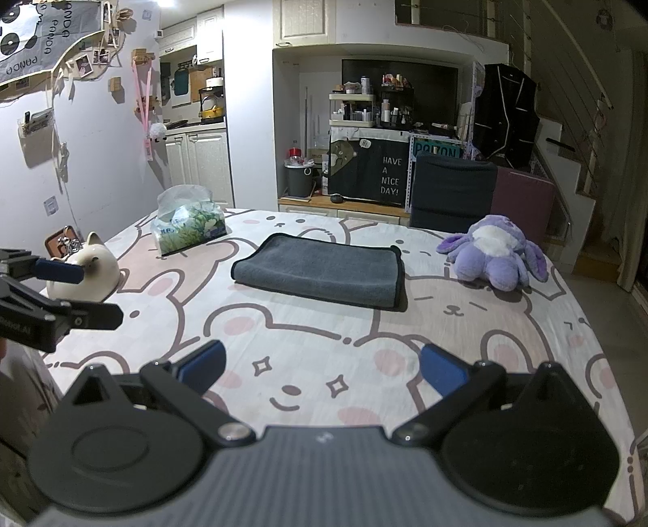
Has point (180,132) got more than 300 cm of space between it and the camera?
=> no
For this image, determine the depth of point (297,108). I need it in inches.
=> 91.5 in
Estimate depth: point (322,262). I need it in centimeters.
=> 58.1 cm
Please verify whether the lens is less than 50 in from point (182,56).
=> no
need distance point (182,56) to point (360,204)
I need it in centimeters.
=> 237.9 cm
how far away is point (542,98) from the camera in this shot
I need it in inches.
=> 55.1 in
